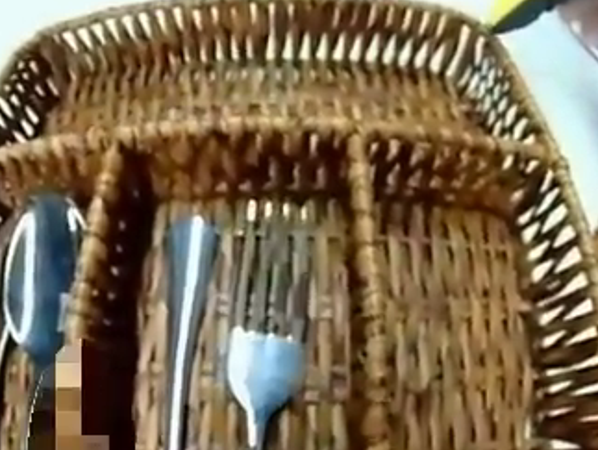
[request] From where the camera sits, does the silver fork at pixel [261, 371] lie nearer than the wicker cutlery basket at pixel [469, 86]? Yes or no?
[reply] yes
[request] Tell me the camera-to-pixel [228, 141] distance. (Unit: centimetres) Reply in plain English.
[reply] The camera is 12.9 cm from pixel [228, 141].
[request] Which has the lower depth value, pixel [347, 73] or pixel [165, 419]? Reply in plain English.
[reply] The closer one is pixel [165, 419].
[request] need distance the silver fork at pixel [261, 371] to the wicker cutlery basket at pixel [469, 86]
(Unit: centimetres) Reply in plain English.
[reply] About 18.5 cm apart.
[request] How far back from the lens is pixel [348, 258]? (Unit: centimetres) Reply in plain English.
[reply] Around 13.8 cm.
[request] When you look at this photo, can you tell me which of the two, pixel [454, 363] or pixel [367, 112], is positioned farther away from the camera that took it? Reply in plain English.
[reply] Pixel [367, 112] lies farther out.
